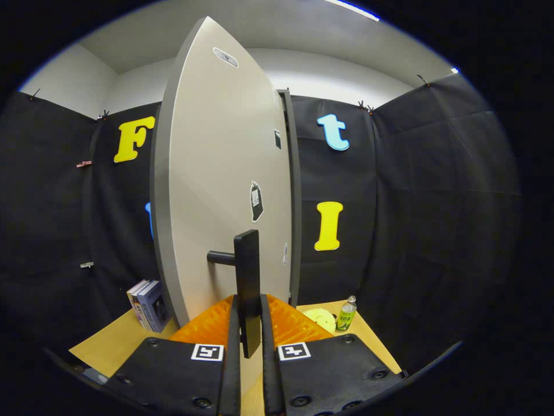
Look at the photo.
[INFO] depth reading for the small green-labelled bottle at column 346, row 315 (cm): 58.8
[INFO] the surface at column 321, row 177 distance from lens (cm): 99.7
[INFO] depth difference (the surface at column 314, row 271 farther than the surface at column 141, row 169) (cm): 28.9
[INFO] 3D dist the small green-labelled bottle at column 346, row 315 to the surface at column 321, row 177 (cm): 77.5
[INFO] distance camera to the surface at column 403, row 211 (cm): 86.1
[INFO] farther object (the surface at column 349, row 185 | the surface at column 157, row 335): surface at column 349, row 185
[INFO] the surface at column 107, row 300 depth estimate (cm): 66.9
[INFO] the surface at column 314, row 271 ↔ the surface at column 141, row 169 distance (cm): 113.5
